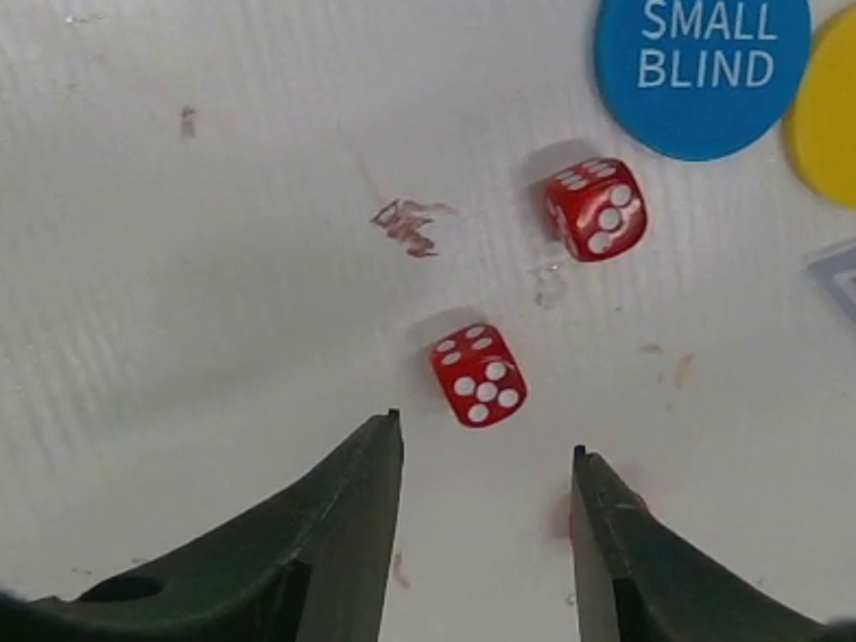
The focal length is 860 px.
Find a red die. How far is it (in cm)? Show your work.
Pixel: (595, 201)
Edges: (577, 164), (617, 254)
Apparent size = √((617 - 577)² + (254 - 164)²) = 98 px
Real size ≈ 2.2 cm
Distance = focal length · real size / apparent size = 860 · 2.2 / 98 = 19.3 cm
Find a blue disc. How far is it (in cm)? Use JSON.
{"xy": [702, 36], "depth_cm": 18.4}
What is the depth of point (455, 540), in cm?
22.4
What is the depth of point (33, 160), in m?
0.164
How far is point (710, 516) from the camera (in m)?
0.243
